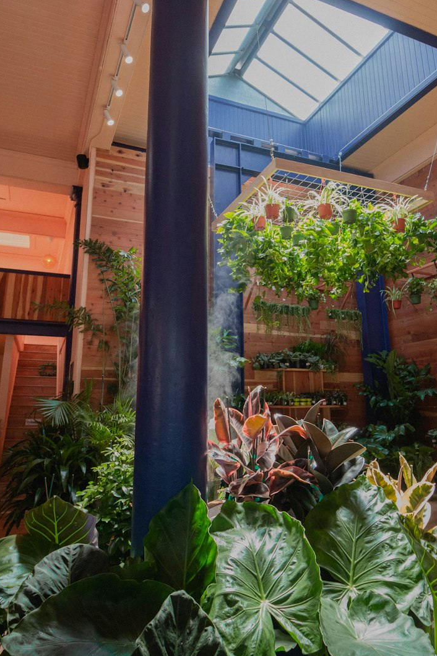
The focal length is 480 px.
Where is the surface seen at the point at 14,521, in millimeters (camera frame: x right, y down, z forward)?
(-1642, 1550, 4084)

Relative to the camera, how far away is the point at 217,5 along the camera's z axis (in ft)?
16.7

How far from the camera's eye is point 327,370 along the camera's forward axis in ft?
24.8

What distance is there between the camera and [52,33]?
204 inches

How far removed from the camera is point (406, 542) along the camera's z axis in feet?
4.19

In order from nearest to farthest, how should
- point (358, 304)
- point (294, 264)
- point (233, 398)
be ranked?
point (294, 264)
point (233, 398)
point (358, 304)

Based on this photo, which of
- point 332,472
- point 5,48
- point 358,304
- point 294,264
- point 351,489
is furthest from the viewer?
point 358,304

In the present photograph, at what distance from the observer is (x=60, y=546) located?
140cm

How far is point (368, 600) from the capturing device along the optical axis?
1134 mm

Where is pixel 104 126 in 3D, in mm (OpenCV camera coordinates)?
(-1521, -2694, 6306)

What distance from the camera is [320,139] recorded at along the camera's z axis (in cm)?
826

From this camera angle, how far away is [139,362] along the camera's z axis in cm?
173

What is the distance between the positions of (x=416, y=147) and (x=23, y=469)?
23.6ft

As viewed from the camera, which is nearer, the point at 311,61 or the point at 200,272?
the point at 200,272

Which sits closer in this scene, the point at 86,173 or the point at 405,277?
the point at 405,277

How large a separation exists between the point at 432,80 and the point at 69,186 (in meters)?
5.60

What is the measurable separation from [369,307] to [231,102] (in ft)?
13.8

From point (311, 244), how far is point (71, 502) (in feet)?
9.32

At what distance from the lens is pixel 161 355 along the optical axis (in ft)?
5.38

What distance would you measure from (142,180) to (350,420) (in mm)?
4910

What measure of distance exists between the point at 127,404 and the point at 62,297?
386 cm

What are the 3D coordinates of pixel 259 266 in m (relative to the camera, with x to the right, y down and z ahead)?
(0.36, -0.55, 4.23)

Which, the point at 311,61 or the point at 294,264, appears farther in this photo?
the point at 311,61
